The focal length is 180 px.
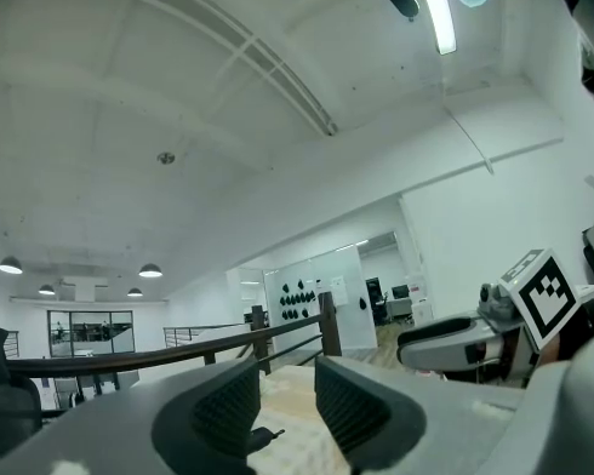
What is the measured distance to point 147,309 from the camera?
4744 mm

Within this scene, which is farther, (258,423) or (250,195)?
(250,195)

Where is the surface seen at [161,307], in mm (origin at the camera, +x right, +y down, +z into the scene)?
(-4666, 2268, 5070)

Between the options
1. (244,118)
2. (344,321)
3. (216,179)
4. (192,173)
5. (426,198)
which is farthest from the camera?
(344,321)

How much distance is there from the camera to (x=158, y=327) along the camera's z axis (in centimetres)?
476.7

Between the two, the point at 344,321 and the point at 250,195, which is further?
the point at 344,321

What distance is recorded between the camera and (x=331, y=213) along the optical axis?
2403 millimetres

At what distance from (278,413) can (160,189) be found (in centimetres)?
369.4

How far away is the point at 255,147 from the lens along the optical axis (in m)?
2.867

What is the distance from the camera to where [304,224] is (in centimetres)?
260.2

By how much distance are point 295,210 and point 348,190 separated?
32.22 inches

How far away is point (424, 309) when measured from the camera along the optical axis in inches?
92.64

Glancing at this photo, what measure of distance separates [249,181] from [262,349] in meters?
3.129

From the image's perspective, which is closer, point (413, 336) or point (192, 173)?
point (413, 336)

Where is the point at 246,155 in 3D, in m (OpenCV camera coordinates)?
(-0.816, -1.386, 2.947)

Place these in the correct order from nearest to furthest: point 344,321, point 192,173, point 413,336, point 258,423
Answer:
point 413,336 → point 258,423 → point 192,173 → point 344,321

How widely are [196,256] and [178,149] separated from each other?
255.0cm

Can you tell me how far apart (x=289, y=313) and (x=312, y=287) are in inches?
39.69

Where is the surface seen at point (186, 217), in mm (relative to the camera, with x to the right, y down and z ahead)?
(-2434, -507, 3697)

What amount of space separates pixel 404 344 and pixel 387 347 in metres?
4.166

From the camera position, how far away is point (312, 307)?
438.8 cm

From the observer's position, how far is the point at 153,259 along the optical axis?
448.7cm

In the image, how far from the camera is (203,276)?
12.959ft
